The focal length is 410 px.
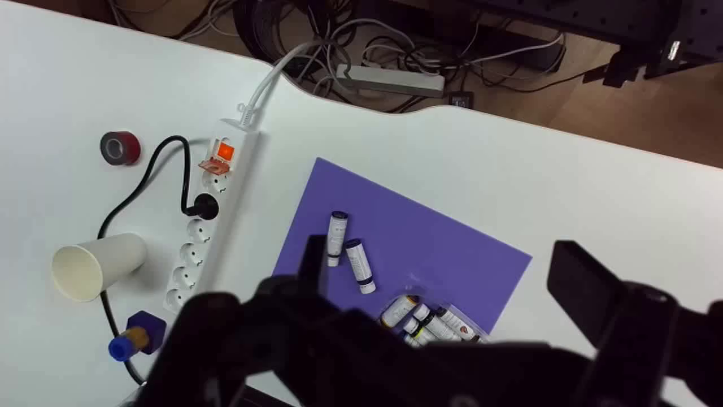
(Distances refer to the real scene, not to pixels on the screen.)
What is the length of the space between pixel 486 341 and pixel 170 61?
60.3cm

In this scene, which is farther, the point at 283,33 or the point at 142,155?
the point at 283,33

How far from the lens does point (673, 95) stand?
48.12 inches

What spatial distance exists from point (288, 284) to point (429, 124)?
0.462 metres

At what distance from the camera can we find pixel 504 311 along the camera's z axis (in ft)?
1.904

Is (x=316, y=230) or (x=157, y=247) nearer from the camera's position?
(x=316, y=230)

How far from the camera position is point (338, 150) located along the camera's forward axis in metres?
0.581

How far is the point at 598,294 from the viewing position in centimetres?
12.9

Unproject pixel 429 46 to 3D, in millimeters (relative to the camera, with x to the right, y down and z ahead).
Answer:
(197, -482, 1250)

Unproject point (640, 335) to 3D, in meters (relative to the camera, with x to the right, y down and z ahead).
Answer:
(0.061, 0.029, 0.091)

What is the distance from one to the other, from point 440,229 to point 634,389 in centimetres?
50.4

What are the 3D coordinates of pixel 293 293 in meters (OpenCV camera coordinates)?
(-0.019, 0.024, 0.114)

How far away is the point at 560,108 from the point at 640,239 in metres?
0.868

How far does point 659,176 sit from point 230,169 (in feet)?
1.818

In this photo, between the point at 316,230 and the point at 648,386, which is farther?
the point at 316,230

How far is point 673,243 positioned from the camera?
1.707 feet

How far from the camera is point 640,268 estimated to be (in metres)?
0.533

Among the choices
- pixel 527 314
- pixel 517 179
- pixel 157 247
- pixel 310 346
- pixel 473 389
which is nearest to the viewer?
pixel 473 389

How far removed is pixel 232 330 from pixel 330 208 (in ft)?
1.645

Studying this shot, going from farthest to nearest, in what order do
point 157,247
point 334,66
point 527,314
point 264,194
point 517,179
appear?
point 334,66 > point 157,247 > point 264,194 > point 527,314 > point 517,179

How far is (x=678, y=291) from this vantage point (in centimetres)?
53.1

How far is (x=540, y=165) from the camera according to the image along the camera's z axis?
0.531 meters

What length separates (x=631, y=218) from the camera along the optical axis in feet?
1.716
